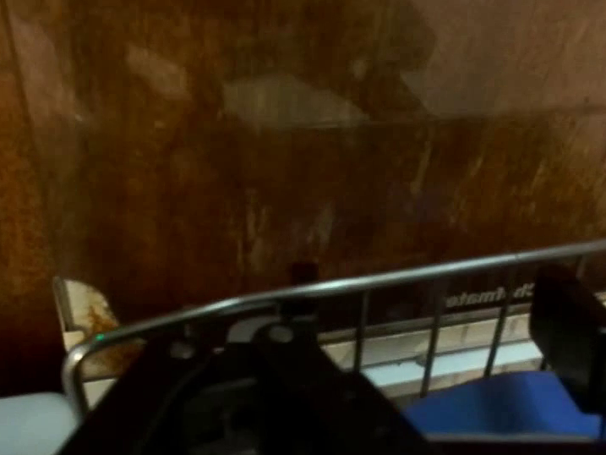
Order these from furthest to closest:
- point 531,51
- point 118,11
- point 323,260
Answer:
point 323,260
point 531,51
point 118,11

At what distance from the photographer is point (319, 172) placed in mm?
203

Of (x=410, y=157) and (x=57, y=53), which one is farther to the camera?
(x=410, y=157)

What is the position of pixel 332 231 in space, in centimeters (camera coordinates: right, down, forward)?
(1.0, 0.1, 21.8)

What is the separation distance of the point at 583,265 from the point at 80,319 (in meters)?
0.199

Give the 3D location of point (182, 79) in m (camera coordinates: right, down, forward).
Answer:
(-0.034, -0.042, 0.174)

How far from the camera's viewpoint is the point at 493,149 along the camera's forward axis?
0.217 m

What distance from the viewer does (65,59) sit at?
163mm

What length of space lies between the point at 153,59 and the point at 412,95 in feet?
0.263

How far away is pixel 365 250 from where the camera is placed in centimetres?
22.7

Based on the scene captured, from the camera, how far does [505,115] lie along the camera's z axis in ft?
0.693

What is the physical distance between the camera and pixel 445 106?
7.98 inches

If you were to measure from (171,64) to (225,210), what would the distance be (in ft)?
0.166

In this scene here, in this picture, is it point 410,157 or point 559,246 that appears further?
point 559,246

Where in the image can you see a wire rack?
(408, 275)

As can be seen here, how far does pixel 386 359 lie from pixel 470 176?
7.5cm

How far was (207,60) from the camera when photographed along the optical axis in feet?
0.569

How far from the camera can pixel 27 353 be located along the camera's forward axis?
212 mm
